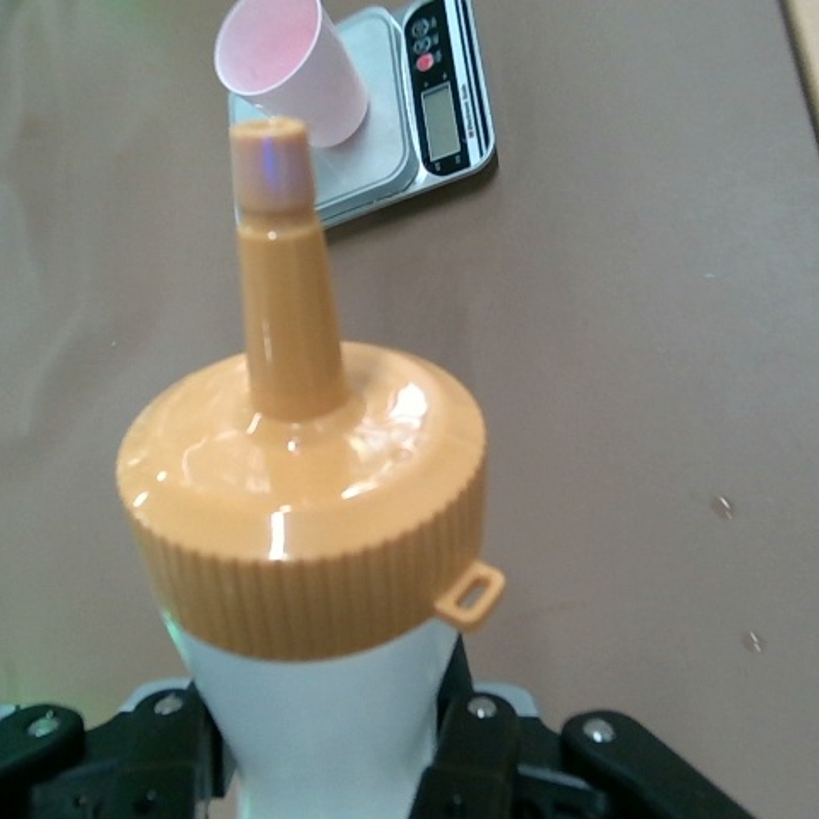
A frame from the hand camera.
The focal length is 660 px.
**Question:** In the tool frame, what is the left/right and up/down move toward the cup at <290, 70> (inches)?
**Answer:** The gripper should go 2 inches to the left and 9 inches up.

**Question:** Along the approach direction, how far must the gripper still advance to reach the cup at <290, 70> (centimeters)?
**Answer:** I'd say 27 centimeters.

